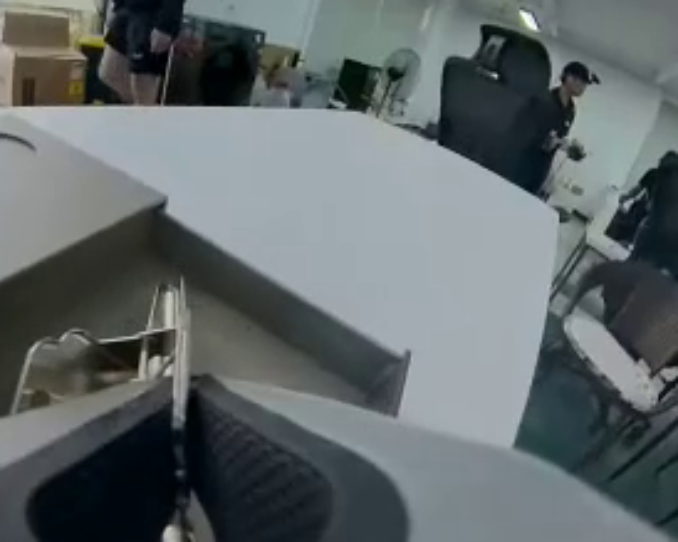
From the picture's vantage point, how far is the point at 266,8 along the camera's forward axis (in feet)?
9.962

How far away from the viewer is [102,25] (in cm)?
208.3

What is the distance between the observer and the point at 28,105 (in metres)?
1.448

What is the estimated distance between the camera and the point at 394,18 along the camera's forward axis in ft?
16.562

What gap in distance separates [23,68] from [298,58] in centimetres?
302.8

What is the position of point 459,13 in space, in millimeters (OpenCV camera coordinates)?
(2396, -4204, 5839)

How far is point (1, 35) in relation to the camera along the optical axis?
51.14 inches

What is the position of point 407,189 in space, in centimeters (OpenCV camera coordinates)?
(11.2, -12.7, 61.9)

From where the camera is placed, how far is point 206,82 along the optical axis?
2.319m

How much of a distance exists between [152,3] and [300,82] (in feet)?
7.981

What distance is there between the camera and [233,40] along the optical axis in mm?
2271

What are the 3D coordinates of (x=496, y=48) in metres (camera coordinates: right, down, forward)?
(0.583, -0.705, 1.183)

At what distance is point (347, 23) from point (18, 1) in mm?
3833

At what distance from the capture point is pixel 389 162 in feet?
2.406

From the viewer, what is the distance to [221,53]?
2257 mm
